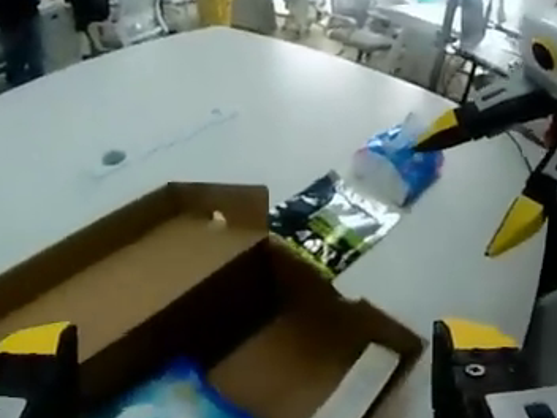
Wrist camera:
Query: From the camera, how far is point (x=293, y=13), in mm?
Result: 3730 mm
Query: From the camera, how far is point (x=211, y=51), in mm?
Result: 877 mm
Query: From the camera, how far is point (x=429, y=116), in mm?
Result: 648 mm
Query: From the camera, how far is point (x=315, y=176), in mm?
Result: 471 mm
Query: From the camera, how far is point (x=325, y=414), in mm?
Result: 189 mm
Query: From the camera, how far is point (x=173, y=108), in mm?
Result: 601 mm
